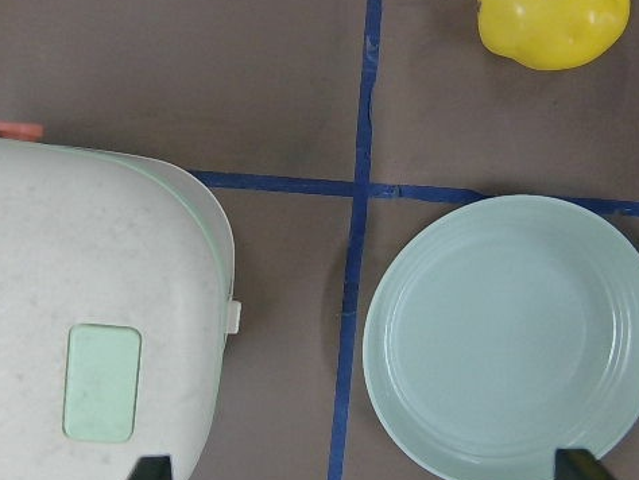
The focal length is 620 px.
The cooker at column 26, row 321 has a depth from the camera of 9.0 inches.
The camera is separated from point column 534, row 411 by 17.1 inches.
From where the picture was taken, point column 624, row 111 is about 16.3 inches away.
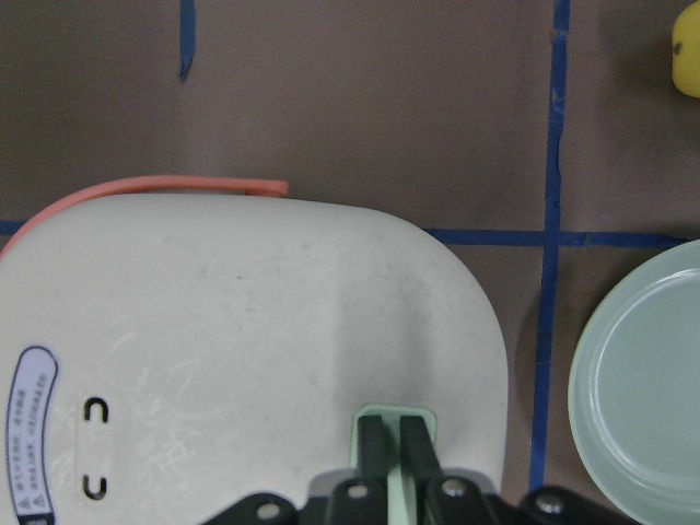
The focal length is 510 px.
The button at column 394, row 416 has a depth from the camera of 6.2 inches.
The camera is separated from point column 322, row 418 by 6.3 inches.
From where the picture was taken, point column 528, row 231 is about 13.2 inches away.
